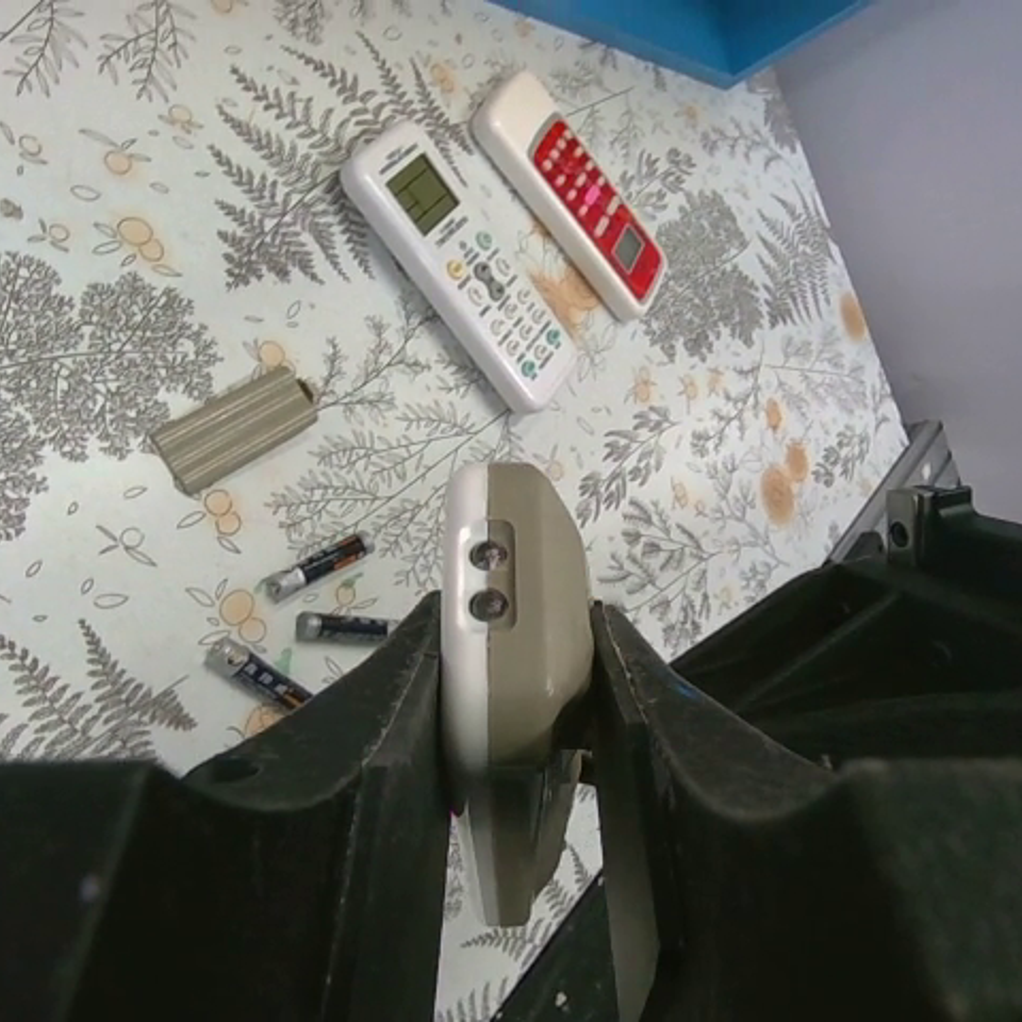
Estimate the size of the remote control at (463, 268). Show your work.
Real size: about 12.8 cm
Opposite edges: (371, 143), (555, 391)
Apparent size = sqrt((555 - 371)^2 + (391 - 143)^2) = 309 px
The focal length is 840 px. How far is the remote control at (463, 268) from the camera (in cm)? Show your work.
Depth = focal length * real size / apparent size = 840 * 12.8 / 309 = 34.8 cm
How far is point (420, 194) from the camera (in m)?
0.34
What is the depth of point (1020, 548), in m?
0.17
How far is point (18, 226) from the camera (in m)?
0.26
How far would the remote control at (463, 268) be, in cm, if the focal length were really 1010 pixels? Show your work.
Depth = focal length * real size / apparent size = 1010 * 12.8 / 309 = 41.8 cm
